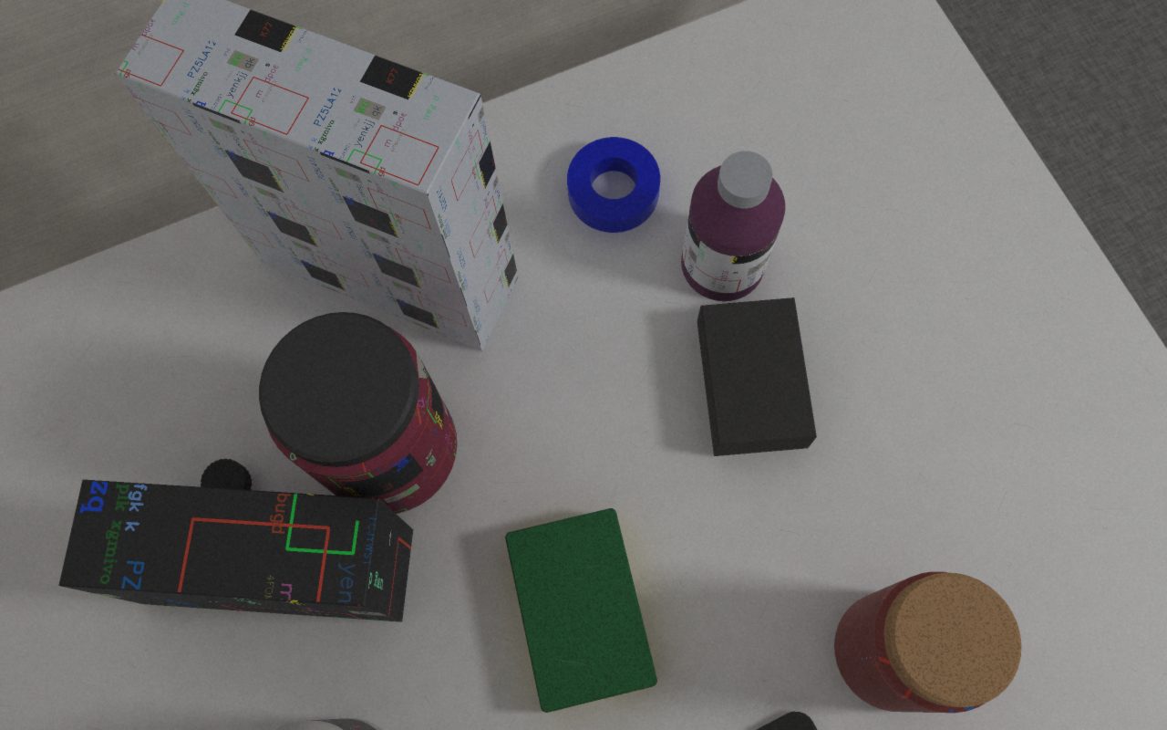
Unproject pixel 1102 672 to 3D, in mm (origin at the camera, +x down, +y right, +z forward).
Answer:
(183, 309, 611)

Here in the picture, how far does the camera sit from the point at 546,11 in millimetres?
894

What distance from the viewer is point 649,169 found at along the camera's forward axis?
70.3 centimetres

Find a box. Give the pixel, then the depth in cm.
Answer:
[334, 161], 48.4 cm

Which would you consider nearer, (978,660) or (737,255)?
(978,660)

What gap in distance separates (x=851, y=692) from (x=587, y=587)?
16.9 centimetres

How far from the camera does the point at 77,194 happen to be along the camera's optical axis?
853 millimetres

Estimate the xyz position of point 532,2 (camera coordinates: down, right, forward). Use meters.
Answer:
(-0.309, -0.043, 0.875)

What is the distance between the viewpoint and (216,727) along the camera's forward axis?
0.613 meters

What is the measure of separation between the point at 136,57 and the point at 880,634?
1.527 ft

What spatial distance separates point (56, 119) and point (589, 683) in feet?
1.865

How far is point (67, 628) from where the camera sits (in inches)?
24.91

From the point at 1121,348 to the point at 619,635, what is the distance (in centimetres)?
38.1

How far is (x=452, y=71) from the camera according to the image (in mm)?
915

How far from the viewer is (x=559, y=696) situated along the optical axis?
58.8 cm

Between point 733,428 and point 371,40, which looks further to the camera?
point 371,40

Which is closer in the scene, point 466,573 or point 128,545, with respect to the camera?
point 128,545

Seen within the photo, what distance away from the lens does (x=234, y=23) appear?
0.504m

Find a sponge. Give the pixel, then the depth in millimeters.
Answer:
(580, 610), 603 millimeters
